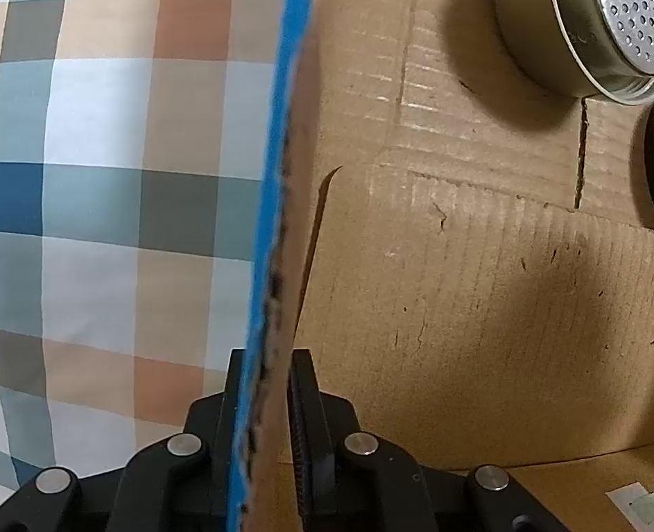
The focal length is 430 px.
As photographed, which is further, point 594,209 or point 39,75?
point 594,209

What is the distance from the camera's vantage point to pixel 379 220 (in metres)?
0.158

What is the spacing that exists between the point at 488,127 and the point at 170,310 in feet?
0.484

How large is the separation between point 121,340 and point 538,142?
7.65 inches

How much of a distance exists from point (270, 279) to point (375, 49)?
0.135m

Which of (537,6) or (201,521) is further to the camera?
(537,6)

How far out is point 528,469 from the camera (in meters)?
0.188

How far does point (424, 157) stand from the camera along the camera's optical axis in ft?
0.516

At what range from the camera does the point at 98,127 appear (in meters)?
0.143

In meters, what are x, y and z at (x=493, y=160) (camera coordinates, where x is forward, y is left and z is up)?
(0.161, -0.069, 0.042)

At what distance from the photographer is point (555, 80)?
0.141 m

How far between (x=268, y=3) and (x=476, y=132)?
9.7 centimetres

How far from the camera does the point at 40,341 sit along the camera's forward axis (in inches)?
6.12

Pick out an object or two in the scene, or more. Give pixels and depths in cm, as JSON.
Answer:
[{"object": "cardboard box", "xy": [506, 263], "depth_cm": 16.8}]

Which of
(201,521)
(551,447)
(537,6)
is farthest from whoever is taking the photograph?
(551,447)

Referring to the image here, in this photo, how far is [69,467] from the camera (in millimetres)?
168

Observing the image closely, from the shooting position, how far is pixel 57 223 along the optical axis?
0.484 feet

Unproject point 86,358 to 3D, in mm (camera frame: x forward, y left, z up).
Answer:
(159, 102, -41)
